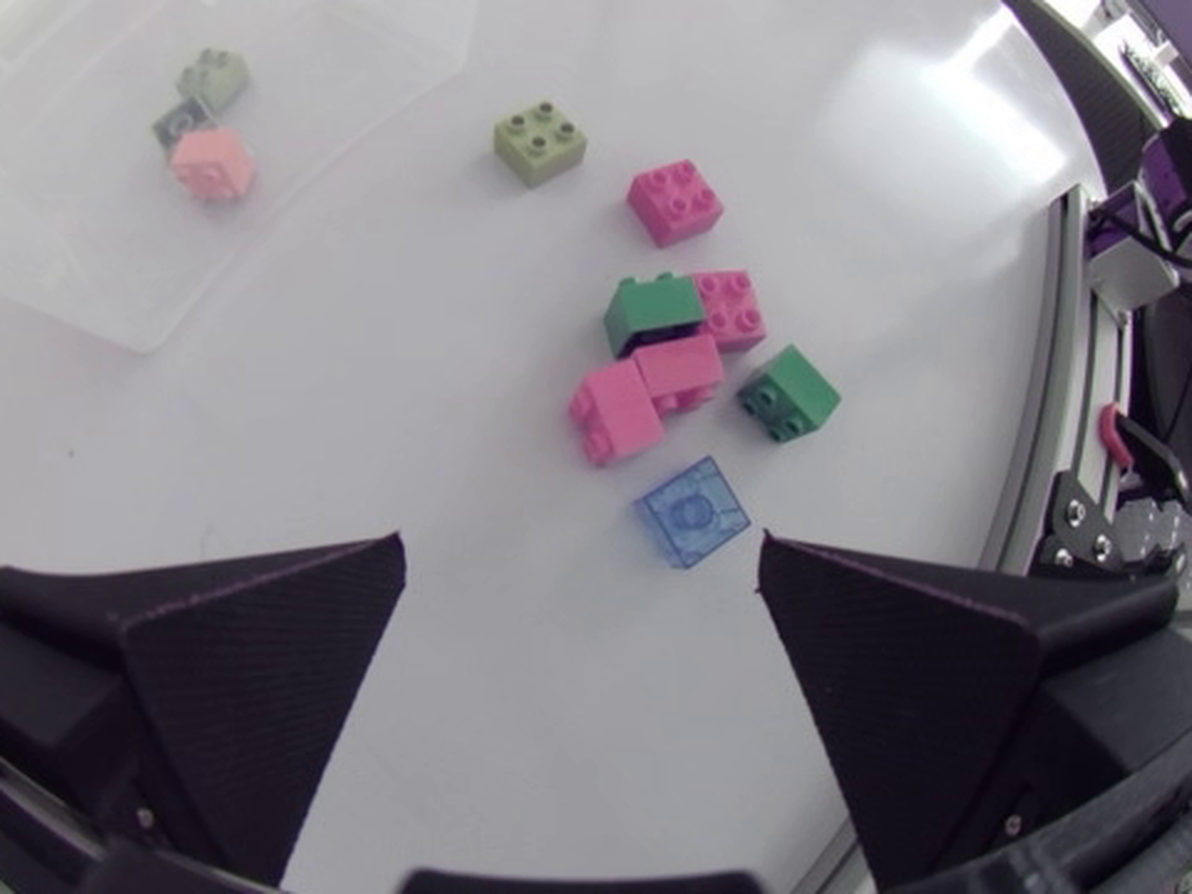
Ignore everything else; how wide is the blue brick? 3.5 cm
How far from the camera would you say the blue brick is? 20.0 cm
